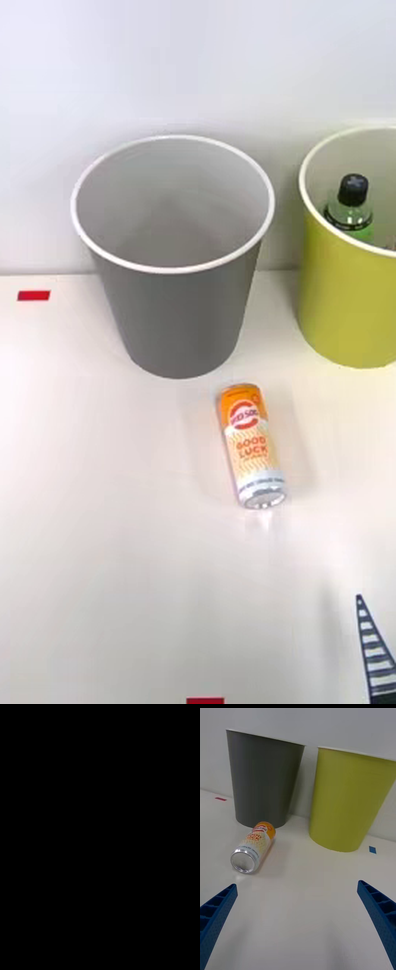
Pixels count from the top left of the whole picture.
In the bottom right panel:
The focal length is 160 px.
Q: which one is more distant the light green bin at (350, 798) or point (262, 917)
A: light green bin at (350, 798)
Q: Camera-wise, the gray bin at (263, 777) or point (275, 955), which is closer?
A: point (275, 955)
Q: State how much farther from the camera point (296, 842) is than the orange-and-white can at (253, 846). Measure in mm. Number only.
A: 143
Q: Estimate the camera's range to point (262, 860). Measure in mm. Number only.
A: 346
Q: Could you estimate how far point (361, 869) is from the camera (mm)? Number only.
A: 375
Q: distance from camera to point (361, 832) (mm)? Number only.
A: 407
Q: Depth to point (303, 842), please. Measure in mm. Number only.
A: 440
